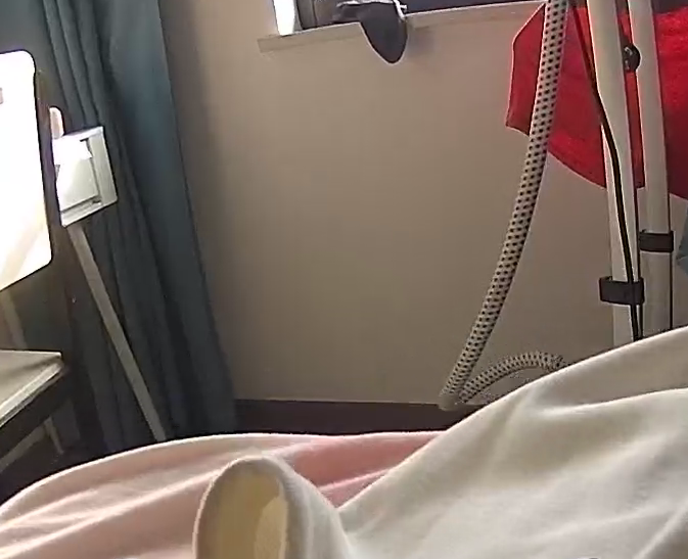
Q1. whats closer to the camera the surface at (x=308, y=375) or the surface at (x=517, y=527)
Tell me briefly.
A1. The surface at (x=517, y=527) is nearer the lens.

Q2. Find the distance between the surface at (x=324, y=368) and the camera. (Unit: feet) Tell me briefly.
A2. Looks like 5.5 feet.

Q3. The surface at (x=62, y=130) is how far from the camera in feet? Tell me briefly.
A3. Somewhere near 4.8 feet.

Q4. What's the range from the camera to the surface at (x=177, y=17) in feet? Tell me briefly.
A4. The surface at (x=177, y=17) sits about 5.1 feet away.

Q5. depth of the surface at (x=119, y=4)
(Unit: feet) Tell me briefly.
A5. Roughly 4.9 feet.

